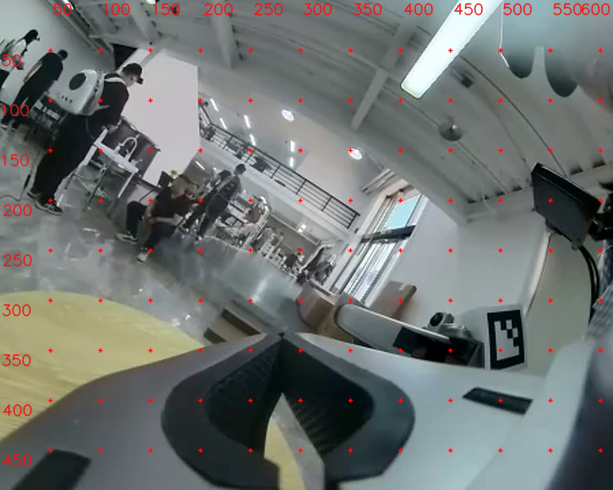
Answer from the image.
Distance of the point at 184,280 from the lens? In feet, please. 7
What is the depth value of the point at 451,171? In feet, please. 7
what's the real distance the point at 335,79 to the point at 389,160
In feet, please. 4
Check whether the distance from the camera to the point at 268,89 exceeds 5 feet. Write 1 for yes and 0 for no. 1
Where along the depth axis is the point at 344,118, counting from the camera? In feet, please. 7
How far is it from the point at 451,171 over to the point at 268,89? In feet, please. 8
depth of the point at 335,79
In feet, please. 6
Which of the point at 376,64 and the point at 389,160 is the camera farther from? point at 389,160
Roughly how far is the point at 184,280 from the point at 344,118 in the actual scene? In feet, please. 9
